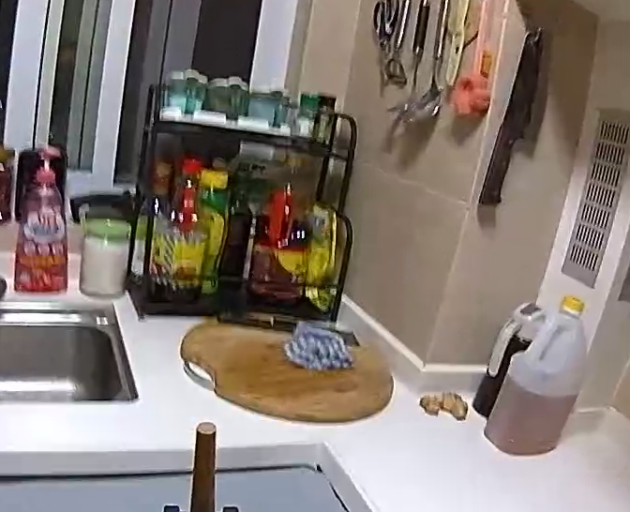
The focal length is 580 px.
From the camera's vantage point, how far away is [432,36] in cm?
95.3

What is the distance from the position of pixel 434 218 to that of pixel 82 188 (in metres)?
0.73

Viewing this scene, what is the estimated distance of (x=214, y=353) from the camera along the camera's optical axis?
889 millimetres

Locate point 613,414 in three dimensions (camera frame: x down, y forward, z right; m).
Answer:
(0.258, 0.953, 0.573)

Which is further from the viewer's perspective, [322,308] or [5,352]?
[322,308]

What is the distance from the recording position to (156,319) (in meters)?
1.02

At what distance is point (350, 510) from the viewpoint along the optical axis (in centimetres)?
66.0

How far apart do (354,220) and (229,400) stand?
504 millimetres

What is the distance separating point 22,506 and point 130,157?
2.705 feet

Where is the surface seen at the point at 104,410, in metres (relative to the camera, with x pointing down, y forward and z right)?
(0.196, 0.690, -0.271)

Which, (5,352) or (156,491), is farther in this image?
(5,352)

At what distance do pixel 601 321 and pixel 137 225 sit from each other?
2.843ft

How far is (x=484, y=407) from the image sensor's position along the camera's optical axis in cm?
91.6

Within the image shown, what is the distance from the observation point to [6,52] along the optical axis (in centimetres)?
103.9

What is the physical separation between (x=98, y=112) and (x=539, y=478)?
3.521ft

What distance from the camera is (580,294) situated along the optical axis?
0.91 m

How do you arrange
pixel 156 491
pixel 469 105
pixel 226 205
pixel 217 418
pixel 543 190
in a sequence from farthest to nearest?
pixel 226 205 → pixel 543 190 → pixel 469 105 → pixel 217 418 → pixel 156 491

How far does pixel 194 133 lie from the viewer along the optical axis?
1082mm

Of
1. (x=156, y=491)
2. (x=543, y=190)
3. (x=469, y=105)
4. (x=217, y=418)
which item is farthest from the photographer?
(x=543, y=190)

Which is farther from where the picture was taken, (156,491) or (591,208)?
(591,208)

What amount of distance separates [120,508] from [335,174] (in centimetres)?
84.0

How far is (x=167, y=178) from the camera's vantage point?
1055mm

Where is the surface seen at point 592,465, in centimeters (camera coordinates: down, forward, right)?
(31.8, 84.6, 48.3)
